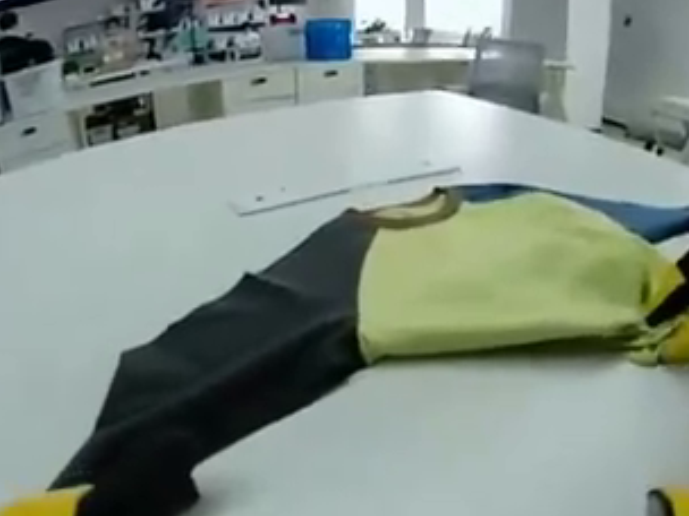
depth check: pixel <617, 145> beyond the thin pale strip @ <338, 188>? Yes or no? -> Yes.
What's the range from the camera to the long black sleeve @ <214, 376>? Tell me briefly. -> 10.5 in or so.
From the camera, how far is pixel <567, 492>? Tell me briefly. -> It's roughly 7.4 in from the lens.
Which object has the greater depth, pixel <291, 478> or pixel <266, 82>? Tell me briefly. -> Pixel <266, 82>, by depth.
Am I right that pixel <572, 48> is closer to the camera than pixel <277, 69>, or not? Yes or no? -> No.
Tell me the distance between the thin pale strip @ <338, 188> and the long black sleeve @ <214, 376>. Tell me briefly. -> My estimate is 13.2 in.
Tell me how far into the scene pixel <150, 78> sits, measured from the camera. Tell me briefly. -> Looks like 99.3 in.
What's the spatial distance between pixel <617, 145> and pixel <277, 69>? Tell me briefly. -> About 76.7 in apart.
